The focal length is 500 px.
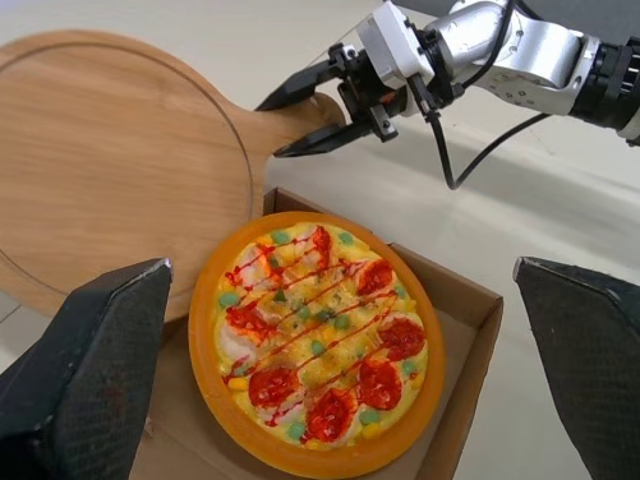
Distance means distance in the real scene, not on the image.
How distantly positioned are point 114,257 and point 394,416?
0.614ft

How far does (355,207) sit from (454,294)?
0.12 m

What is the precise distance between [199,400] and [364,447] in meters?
0.10

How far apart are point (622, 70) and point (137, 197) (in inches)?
12.97

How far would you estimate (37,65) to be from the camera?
0.27m

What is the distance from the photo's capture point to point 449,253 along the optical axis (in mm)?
416

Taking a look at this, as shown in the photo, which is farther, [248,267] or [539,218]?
[539,218]

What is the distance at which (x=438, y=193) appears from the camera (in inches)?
18.21

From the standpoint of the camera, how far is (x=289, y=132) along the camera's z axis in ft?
1.23

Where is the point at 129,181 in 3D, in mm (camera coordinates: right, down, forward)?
(-117, -36, 304)

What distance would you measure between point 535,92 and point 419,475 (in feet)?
0.89

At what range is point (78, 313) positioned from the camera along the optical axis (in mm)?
71

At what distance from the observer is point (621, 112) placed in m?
0.35

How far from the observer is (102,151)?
29.3cm

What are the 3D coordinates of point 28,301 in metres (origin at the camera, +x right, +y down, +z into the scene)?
(-0.148, 0.032, 0.249)

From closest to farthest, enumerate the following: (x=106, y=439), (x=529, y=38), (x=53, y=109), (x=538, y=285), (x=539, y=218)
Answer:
(x=106, y=439) → (x=538, y=285) → (x=53, y=109) → (x=529, y=38) → (x=539, y=218)

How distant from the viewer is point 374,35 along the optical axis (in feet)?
1.00

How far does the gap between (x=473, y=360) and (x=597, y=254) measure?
17.8 cm

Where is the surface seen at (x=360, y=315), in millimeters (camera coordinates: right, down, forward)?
(26, 48, 322)

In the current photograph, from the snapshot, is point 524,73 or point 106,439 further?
point 524,73

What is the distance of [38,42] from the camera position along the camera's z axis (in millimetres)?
271

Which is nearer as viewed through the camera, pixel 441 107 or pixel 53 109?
pixel 53 109

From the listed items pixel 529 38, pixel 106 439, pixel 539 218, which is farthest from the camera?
pixel 539 218
